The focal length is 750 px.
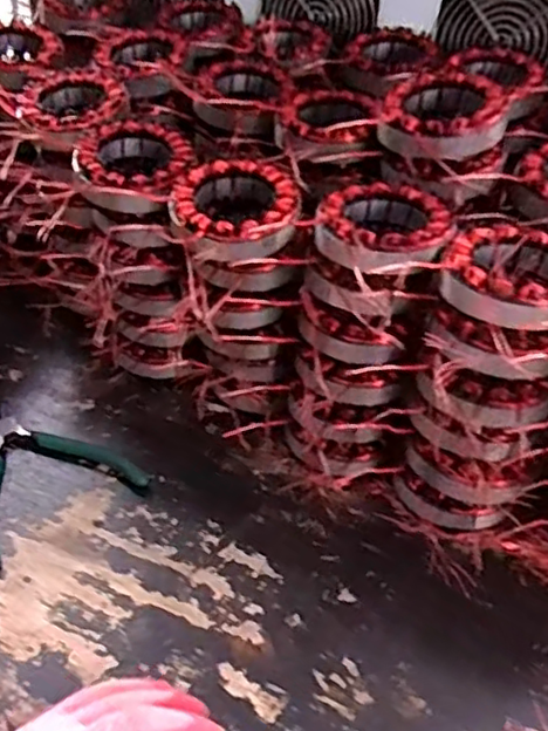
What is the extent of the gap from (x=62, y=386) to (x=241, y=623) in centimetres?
27.6

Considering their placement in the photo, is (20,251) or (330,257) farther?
(20,251)

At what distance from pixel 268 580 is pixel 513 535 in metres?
0.179

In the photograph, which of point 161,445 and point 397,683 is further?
point 161,445

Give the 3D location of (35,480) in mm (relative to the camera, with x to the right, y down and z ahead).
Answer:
(-185, 90, 555)

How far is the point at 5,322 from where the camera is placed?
2.413ft

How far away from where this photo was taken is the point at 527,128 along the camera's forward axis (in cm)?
68.3

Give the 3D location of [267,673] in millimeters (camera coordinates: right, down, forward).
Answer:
(-4, 193, 455)

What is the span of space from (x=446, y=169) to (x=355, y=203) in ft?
0.218

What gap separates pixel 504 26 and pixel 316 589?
0.515 metres

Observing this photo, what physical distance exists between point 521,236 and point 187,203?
8.51 inches

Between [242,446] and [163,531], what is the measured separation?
0.317 ft

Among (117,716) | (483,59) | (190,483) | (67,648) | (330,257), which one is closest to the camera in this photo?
(117,716)

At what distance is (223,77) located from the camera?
2.218ft

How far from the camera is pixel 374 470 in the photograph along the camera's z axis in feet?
1.842

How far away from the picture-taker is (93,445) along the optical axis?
0.596 meters

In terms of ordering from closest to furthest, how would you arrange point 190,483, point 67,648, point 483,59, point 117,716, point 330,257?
1. point 117,716
2. point 67,648
3. point 330,257
4. point 190,483
5. point 483,59

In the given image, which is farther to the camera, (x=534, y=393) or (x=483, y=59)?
(x=483, y=59)

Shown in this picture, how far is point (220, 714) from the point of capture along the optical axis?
431 mm

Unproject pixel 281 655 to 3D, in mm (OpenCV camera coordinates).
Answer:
(5, 186, 465)

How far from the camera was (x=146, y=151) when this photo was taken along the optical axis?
588 mm

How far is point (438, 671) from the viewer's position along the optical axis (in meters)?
0.467

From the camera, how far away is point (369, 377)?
530 mm
